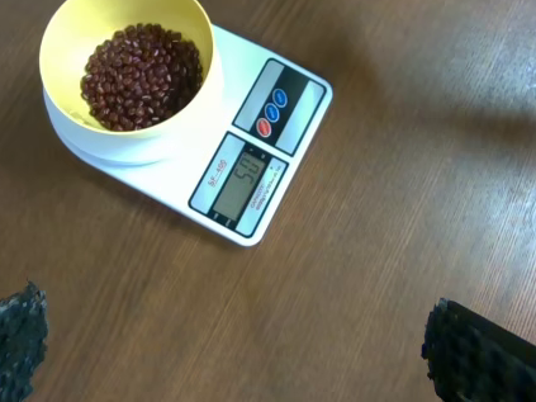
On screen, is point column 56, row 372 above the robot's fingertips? No.
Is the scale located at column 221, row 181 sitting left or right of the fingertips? Easy: left.
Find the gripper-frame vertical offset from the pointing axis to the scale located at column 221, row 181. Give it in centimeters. Shift 7.4 cm down.
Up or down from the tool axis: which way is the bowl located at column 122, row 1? Go up.
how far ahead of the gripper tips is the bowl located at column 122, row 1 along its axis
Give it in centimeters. That'd be 26.2 cm.
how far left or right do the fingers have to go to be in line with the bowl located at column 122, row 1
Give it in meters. About 0.090 m to the left.
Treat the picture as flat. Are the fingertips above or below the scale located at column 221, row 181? The fingertips appear below the scale located at column 221, row 181 in the picture.
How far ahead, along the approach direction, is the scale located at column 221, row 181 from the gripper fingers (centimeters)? 21.5 cm or so.
